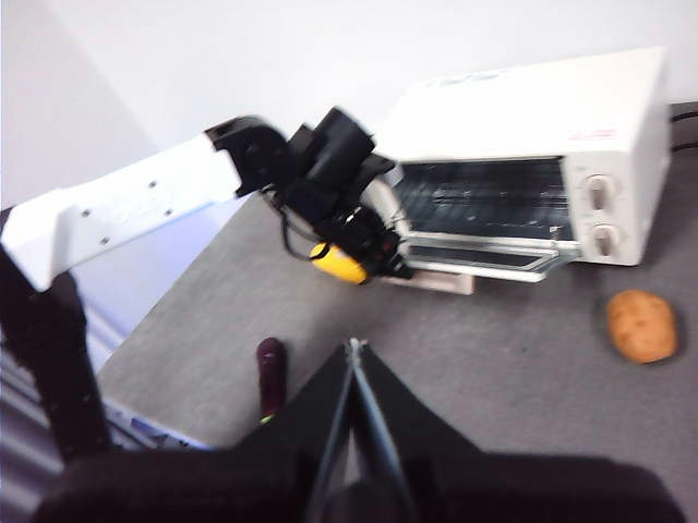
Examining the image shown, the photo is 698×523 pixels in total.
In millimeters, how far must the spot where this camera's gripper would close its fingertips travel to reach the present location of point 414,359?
557

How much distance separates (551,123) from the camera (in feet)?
1.877

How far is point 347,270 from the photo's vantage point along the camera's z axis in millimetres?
818

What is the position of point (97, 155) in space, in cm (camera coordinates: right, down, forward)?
(-80.1, -32.3, 152.2)

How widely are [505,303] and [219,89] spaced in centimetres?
96.8

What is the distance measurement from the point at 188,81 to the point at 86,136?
0.422 metres

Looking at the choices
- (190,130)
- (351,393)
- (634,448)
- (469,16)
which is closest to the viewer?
(351,393)

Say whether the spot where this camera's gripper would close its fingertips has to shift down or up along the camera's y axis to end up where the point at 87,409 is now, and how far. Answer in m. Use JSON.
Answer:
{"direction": "down", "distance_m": 0.126}

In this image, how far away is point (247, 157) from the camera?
0.452 meters

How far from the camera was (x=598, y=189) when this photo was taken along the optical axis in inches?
21.20

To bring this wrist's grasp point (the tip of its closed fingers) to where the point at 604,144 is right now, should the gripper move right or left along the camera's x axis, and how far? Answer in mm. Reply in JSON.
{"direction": "right", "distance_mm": 256}

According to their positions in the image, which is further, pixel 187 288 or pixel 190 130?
pixel 190 130

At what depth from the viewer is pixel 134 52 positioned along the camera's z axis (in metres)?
1.320

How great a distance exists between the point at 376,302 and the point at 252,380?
23.0 cm

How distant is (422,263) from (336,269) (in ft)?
0.593

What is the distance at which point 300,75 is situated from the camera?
1142 mm

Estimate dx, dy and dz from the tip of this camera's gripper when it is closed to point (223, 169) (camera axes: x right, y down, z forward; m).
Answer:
(-0.121, -0.107, 0.308)

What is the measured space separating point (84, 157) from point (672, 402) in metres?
1.603

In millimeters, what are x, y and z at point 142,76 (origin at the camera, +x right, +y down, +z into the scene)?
(-602, -513, 1382)

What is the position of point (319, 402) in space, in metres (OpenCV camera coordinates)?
(-0.007, 0.027, 0.094)

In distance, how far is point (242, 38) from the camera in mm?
1128

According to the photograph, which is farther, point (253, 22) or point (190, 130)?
point (190, 130)

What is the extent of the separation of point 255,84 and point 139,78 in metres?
0.413

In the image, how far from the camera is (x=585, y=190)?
553 millimetres

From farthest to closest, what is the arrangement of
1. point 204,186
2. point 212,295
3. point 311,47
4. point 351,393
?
1. point 311,47
2. point 212,295
3. point 204,186
4. point 351,393

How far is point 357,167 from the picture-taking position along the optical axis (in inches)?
21.11

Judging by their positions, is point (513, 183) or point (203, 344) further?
point (203, 344)
